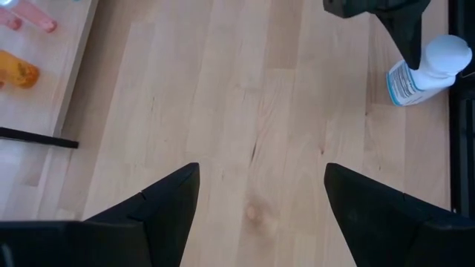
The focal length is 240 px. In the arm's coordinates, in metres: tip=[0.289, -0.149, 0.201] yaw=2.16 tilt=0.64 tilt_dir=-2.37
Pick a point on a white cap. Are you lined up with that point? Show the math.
White cap: at (447, 51)
Spot straight below the gripper: (270, 195)
Error right in the image ≈ 0.173 m
Error up in the image ≈ 0.126 m
Image right, in the arm's axes = (cos(yaw), sin(yaw)) = (cos(2.16), sin(2.16)) = (-0.556, 0.831)
Image up, in the arm's axes = (-sin(yaw), cos(yaw)) = (-0.831, -0.556)
Move = error right × image right + error up × image up = 0.173 × (-0.556, 0.831) + 0.126 × (-0.831, -0.556) = (-0.201, 0.074) m
Target = tip + move = (0.289, -0.149) + (-0.201, 0.074) = (0.088, -0.075) m
Length of the move = √((-0.201)² + 0.074²) = 0.214 m
Lined up (within 0.02 m)? 0.214 ≥ 0.02, so no
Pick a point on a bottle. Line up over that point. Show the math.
Bottle: at (18, 73)
Spot straight below the gripper: (270, 195)
Error right in the image ≈ -0.352 m
Error up in the image ≈ 0.170 m
Image right, in the arm's axes = (cos(yaw), sin(yaw)) = (cos(2.16), sin(2.16)) = (-0.556, 0.831)
Image up, in the arm's axes = (-sin(yaw), cos(yaw)) = (-0.831, -0.556)
Move = error right × image right + error up × image up = -0.352 × (-0.556, 0.831) + 0.170 × (-0.831, -0.556) = (0.054, -0.387) m
Target = tip + move = (0.289, -0.149) + (0.054, -0.387) = (0.343, -0.536) m
Length of the move = √(0.054² + (-0.387)²) = 0.391 m
Lined up before the move (within 0.02 m)? 0.391 ≥ 0.02, so no
